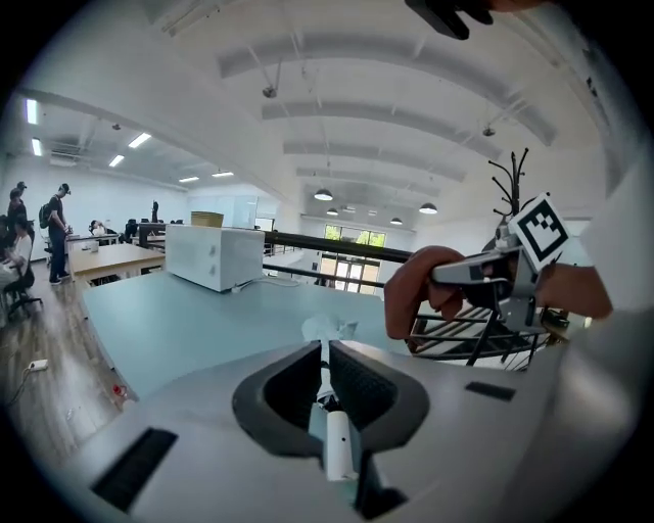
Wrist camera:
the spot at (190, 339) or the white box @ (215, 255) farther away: white box @ (215, 255)
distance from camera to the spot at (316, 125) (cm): 303
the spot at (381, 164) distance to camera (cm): 411
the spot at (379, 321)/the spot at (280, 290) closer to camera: spot at (379, 321)
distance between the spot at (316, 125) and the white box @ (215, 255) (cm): 423
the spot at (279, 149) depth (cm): 402
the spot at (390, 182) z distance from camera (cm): 483
